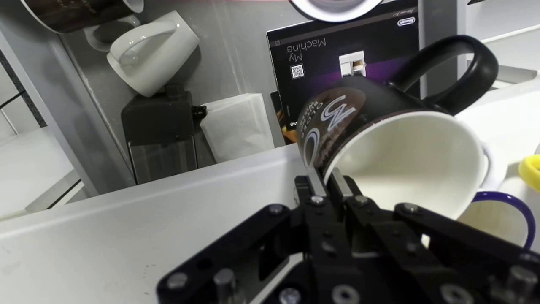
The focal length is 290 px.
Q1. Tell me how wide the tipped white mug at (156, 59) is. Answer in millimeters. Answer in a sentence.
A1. The breadth of the tipped white mug at (156, 59) is about 103 millimeters.

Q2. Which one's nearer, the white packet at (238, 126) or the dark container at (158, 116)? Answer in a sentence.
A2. Of the dark container at (158, 116) and the white packet at (238, 126), the one nearer the lens is the dark container.

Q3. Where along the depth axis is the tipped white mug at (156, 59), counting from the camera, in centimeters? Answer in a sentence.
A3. The tipped white mug at (156, 59) is at a depth of 35.4 centimeters.

